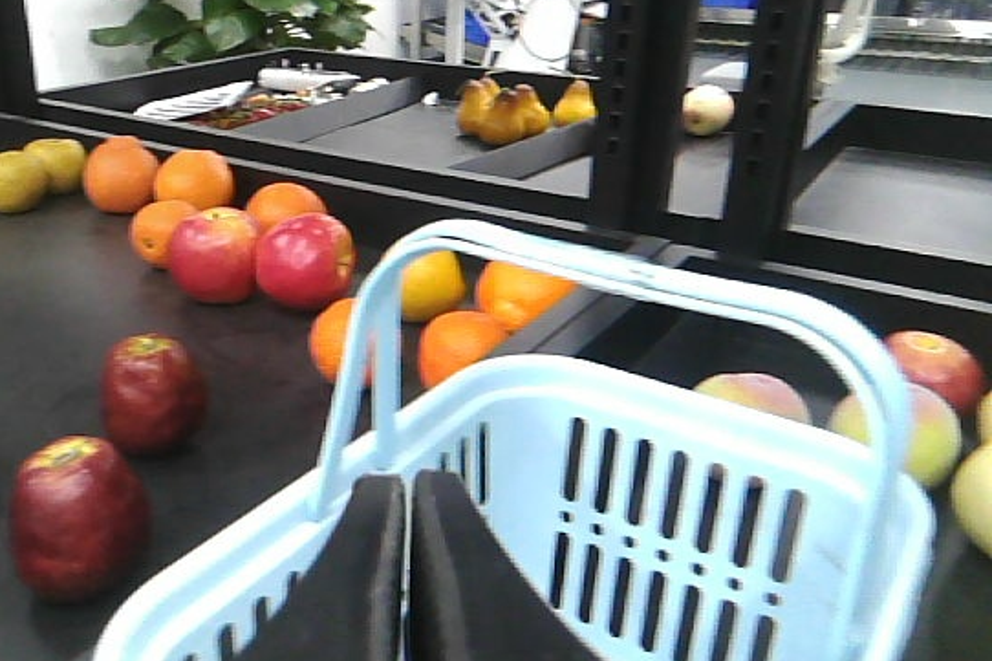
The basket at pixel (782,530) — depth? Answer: 16.1 in
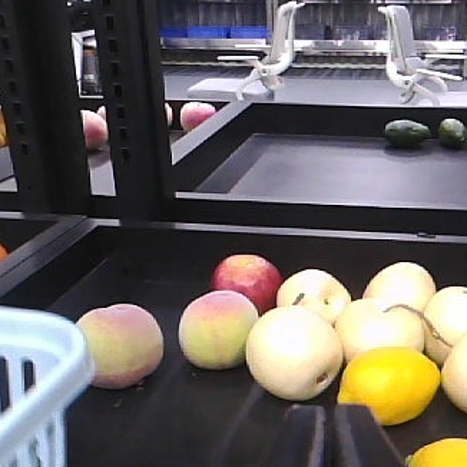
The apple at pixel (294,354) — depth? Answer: 23.6 in
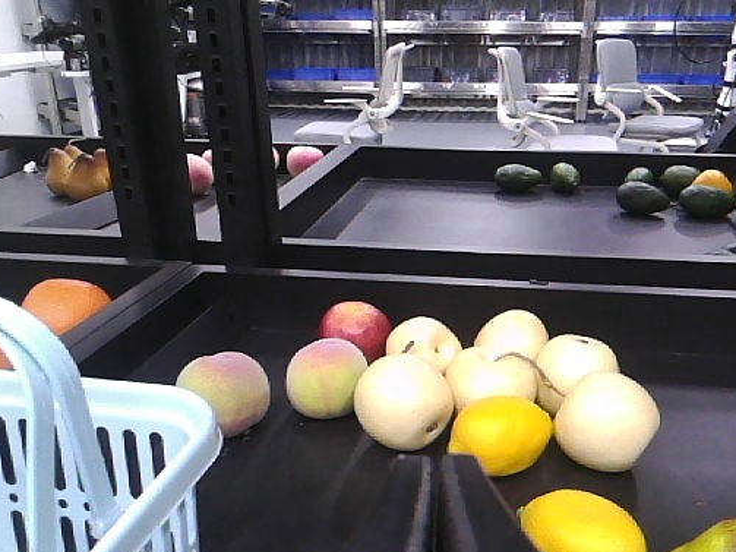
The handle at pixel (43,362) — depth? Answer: 10.7 in
